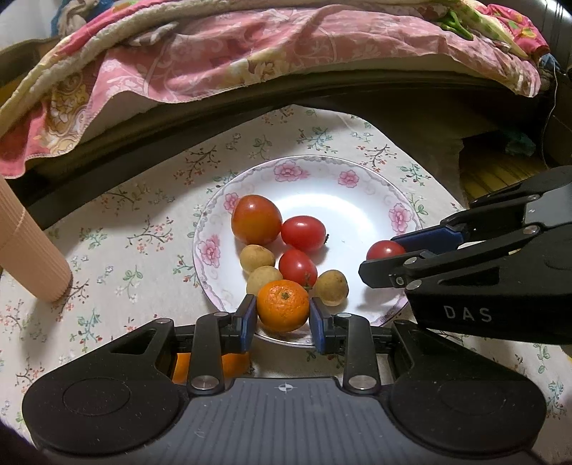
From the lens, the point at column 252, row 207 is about 20.3 cm away.
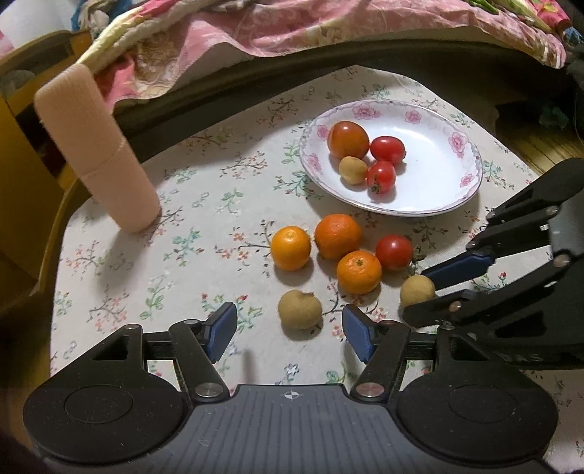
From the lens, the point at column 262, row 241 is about 23.7 cm away.
